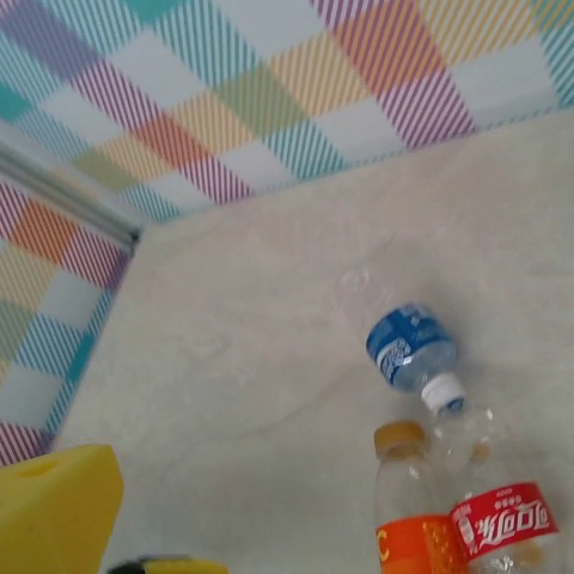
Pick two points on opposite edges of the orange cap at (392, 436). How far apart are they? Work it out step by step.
Physical size ≈ 3.9 cm
Edge pixels: (374, 443), (421, 427)
Size in pixels = √((421 - 374)² + (443 - 427)²) = 50 px
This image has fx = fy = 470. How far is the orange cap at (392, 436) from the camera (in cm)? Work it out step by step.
Depth = focal length · physical size / size in pixels = 470 · 3.9 / 50 = 36.7 cm
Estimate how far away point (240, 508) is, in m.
0.461
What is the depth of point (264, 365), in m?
0.533
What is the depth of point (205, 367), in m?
0.586
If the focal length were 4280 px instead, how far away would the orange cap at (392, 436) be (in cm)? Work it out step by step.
Depth = focal length · physical size / size in pixels = 4280 · 3.9 / 50 = 333.8 cm
